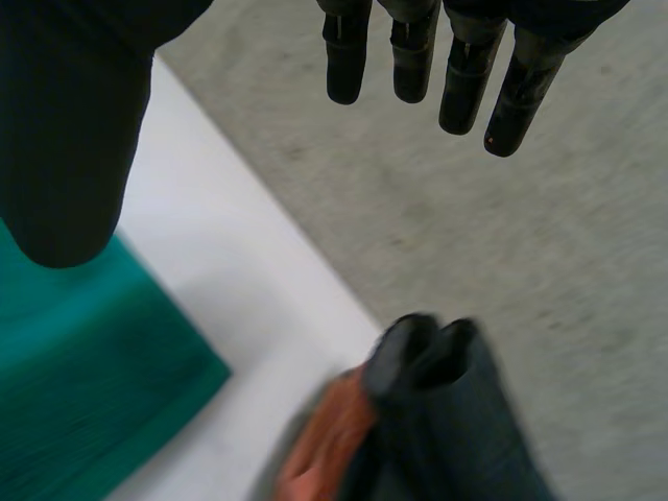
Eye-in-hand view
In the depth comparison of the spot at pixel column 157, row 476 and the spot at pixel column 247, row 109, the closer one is the spot at pixel column 157, row 476.
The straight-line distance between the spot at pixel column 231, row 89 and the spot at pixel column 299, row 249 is 26.9 cm.
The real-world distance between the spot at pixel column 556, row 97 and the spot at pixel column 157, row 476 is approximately 57.7 cm.
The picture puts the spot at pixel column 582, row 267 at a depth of 55.2 cm.
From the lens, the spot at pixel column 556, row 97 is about 51.7 cm away.
